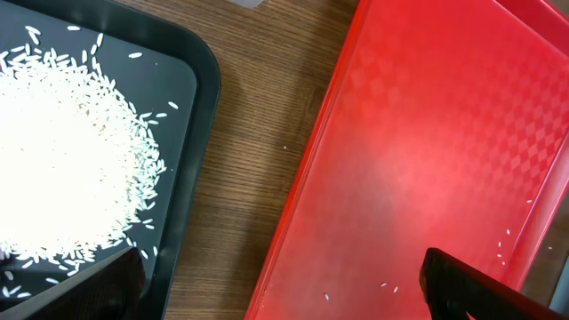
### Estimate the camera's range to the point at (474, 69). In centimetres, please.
It's about 24.5 cm away.

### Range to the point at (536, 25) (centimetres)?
25.2 cm, roughly.

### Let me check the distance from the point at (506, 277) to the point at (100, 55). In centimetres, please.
Estimated: 42.7 cm.

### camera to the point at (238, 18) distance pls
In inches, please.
Roughly 7.1 in.

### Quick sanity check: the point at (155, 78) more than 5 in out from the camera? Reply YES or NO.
YES

